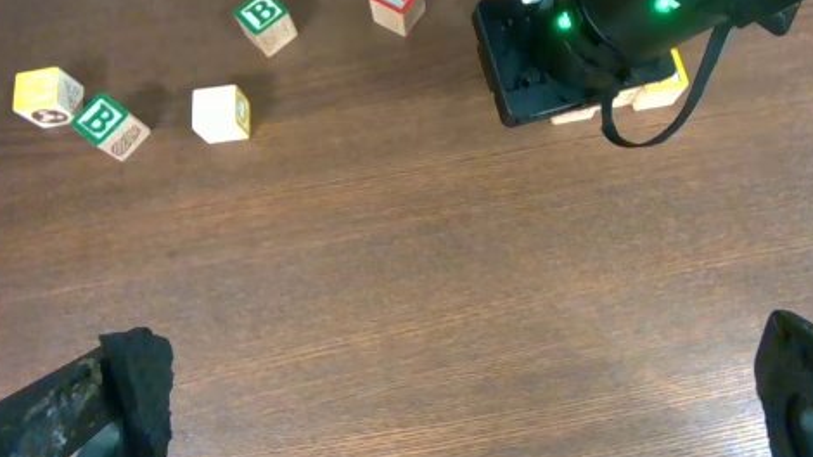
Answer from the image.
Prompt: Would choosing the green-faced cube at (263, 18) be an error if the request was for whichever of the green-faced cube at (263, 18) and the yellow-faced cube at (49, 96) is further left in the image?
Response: yes

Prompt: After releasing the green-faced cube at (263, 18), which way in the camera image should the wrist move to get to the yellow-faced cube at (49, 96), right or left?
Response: left

